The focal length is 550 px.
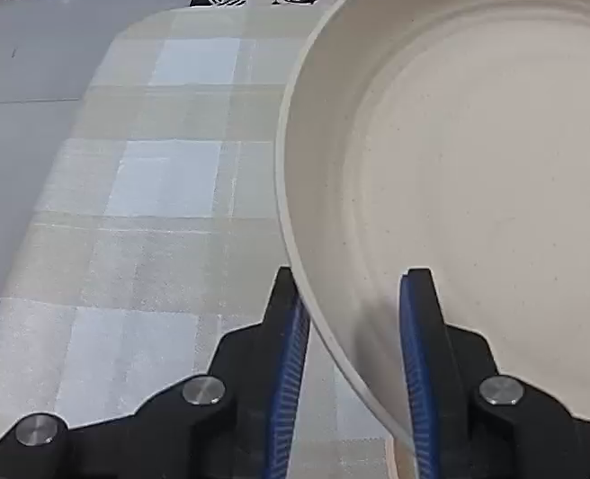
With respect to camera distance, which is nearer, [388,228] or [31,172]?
[388,228]

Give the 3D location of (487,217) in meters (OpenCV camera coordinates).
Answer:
(0.051, -0.005, 0.140)

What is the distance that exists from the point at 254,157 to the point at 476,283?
41.9 cm

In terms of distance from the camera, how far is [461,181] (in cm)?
14.5

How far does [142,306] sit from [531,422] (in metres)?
0.390

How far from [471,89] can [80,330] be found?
1.166ft

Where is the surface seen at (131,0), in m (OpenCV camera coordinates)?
(-0.697, -0.953, 2.034)

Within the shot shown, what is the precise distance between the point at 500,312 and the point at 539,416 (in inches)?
2.60

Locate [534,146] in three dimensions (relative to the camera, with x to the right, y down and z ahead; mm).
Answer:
(70, -26, 147)

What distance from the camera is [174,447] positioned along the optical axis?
0.213ft

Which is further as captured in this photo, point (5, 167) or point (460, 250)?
point (5, 167)

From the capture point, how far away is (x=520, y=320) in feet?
0.419

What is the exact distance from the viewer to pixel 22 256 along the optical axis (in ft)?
1.477

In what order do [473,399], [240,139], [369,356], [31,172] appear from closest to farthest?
[473,399] < [369,356] < [240,139] < [31,172]

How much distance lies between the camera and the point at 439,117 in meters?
0.152

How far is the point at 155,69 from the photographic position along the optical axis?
0.634m

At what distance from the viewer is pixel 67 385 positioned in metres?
0.375

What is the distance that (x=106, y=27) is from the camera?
1.898m

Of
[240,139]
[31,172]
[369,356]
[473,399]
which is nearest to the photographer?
[473,399]

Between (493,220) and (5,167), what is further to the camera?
(5,167)

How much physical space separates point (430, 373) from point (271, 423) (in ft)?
0.082

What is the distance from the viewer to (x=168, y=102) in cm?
59.1

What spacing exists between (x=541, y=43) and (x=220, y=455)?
15.7 cm
